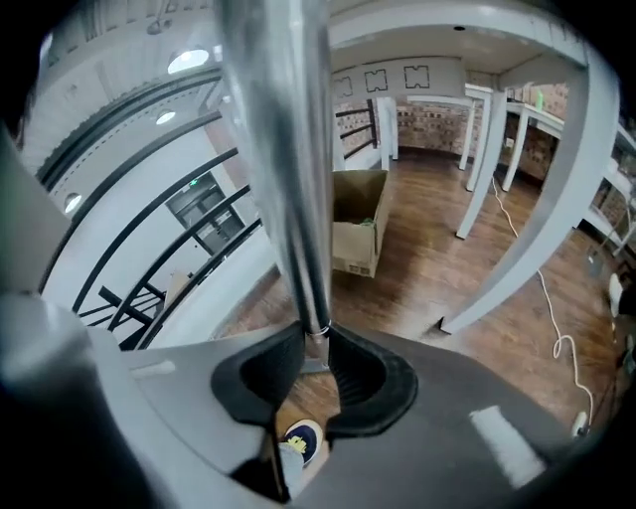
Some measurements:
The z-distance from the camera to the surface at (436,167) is 0.931 m.
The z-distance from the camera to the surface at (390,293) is 0.469 m.
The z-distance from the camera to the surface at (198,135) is 2.517 m.
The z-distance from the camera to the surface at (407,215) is 0.678 m.
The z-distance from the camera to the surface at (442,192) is 0.728 m.
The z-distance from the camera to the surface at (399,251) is 0.564 m.
